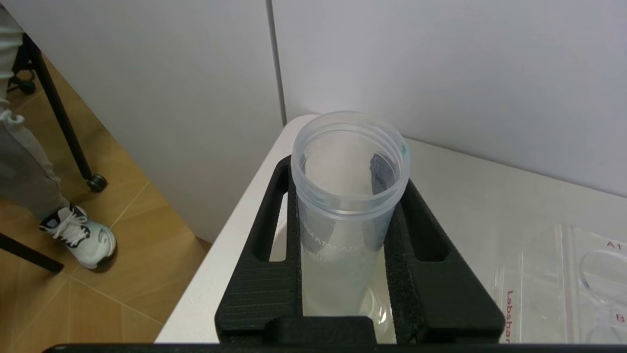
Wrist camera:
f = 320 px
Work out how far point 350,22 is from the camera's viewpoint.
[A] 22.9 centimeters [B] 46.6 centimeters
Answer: [A] 22.9 centimeters
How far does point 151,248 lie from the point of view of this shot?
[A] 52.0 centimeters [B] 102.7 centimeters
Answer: [B] 102.7 centimeters
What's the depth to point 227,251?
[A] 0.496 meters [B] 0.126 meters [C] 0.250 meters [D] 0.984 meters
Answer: [C] 0.250 meters
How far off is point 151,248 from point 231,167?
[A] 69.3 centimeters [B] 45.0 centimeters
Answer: [A] 69.3 centimeters
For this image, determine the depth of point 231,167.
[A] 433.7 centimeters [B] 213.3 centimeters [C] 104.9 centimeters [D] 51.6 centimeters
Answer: [D] 51.6 centimeters
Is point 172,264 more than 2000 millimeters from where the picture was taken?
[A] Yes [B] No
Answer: [B] No
